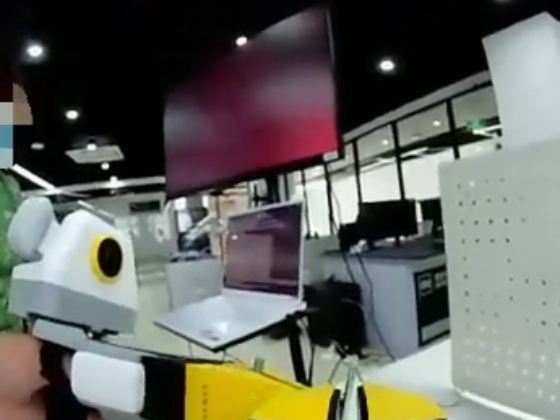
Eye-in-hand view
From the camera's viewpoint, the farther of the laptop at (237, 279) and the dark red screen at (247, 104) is the laptop.
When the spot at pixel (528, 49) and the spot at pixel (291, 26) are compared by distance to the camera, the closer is the spot at pixel (291, 26).
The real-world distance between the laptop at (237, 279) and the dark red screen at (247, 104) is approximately 47.2 centimetres.
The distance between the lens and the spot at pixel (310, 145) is 66.0 centimetres.
